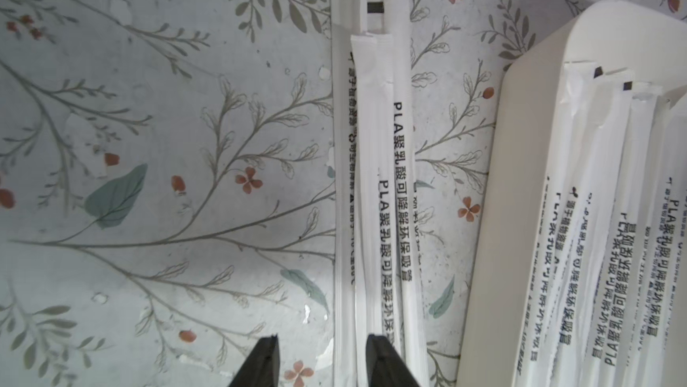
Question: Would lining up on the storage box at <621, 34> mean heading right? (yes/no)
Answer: yes

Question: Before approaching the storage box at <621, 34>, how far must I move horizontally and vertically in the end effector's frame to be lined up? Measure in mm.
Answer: 146 to the right, then 97 up

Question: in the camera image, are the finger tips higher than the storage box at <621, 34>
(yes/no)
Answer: no

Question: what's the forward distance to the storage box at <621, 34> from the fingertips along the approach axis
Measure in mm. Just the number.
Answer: 90

